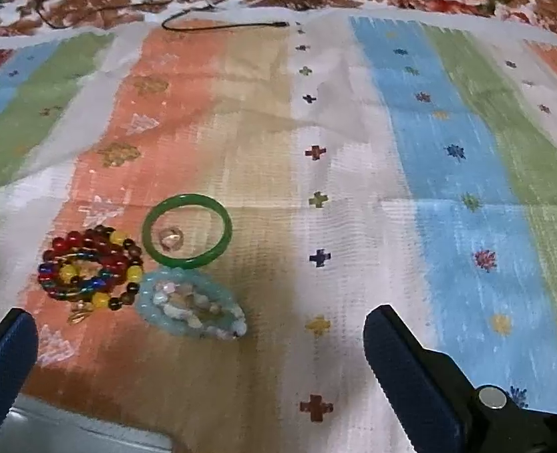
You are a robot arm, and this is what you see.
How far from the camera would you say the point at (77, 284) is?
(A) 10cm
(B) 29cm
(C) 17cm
(B) 29cm
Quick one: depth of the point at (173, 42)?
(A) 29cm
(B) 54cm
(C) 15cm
(B) 54cm
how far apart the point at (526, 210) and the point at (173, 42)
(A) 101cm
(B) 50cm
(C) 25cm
(B) 50cm
